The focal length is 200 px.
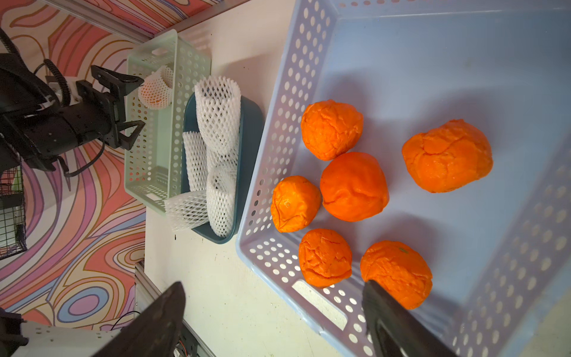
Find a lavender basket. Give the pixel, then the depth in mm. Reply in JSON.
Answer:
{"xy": [262, 173], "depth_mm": 269}

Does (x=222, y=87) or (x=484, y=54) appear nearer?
(x=484, y=54)

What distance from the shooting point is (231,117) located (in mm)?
278

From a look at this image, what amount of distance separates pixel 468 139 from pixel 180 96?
437 millimetres

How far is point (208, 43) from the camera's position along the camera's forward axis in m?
0.45

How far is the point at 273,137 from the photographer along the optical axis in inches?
10.28

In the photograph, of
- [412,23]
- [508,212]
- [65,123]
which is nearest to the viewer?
[508,212]

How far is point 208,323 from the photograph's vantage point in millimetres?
477

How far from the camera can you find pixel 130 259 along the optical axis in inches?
28.83

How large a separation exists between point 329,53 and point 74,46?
686 millimetres

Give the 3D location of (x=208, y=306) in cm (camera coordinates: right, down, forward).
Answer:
(-16.1, 28.5, 47.5)

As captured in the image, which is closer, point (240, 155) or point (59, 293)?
point (240, 155)

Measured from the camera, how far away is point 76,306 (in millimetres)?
632

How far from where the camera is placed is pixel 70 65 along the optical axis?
53.4 cm

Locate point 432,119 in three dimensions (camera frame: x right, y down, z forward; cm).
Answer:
(16.7, -5.8, 21.3)

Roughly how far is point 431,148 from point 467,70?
0.310 ft

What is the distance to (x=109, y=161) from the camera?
640 millimetres

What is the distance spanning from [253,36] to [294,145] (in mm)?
220

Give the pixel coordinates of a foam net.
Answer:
(155,91)
